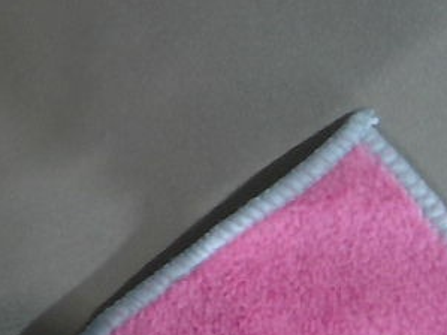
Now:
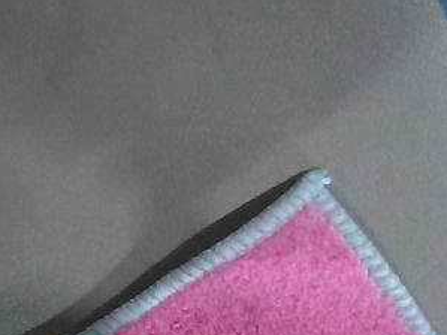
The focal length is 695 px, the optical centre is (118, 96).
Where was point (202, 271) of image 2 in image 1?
[252, 220]
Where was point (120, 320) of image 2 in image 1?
[170, 275]
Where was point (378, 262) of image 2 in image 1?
[433, 201]
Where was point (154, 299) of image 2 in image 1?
[204, 252]
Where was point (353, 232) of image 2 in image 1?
[405, 172]
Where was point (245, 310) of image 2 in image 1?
[298, 259]
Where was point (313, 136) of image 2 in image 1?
[358, 76]
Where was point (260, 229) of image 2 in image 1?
[309, 172]
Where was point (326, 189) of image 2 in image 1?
[374, 129]
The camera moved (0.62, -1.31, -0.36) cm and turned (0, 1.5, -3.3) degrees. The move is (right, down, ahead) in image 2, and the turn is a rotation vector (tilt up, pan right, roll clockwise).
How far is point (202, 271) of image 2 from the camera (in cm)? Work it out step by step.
Same point in image 1: (252, 220)
Lens distortion: small
With the camera's turn undone = (252, 220) rotated by (0, -1.5, 3.3) degrees = (226, 226)
Parallax in y = 226 - 271 = -45 px
Pixels from centre = 226 - 96 = 130 px
Depth = (focal length * move down - pixels from centre * move ahead) / parallax = (695 * (-1.31) - 130 * (-0.36)) / (-45) = (-910.45 - (-46.8)) / (-45) = -863.65 / (-45) = 19.2 cm
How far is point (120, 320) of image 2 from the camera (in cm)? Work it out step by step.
Same point in image 1: (170, 275)
Lens distortion: small
With the camera's turn undone = (170, 275) rotated by (0, -1.5, 3.3) degrees = (141, 277)
Parallax in y = 277 - 320 = -43 px
Pixels from centre = 277 - 96 = 181 px
Depth = (focal length * move down - pixels from centre * move ahead) / parallax = (695 * (-1.31) - 181 * (-0.36)) / (-43) = (-910.45 - (-65.16)) / (-43) = -845.29 / (-43) = 19.7 cm
